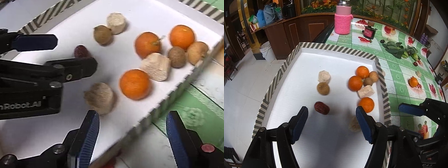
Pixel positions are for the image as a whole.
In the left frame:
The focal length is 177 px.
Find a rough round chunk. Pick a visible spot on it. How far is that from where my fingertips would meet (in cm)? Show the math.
Where the fingertips would meet: at (133, 117), depth ≈ 12.9 cm
Rough round chunk: at (99, 98), depth ≈ 17.0 cm
Ahead = object depth − fingertip depth = 17.0 − 12.9 = 4.1 cm
Right of the fingertips ≈ -3.2 cm
Down from the fingertips ≈ -0.8 cm
Total distance = √(ahead² + right² + down²) = √(4.1² + (-3.2)² + (-0.8)²) = 5.3 cm
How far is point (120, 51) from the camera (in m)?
0.221
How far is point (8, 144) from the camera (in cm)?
16.4
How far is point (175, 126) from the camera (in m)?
0.096
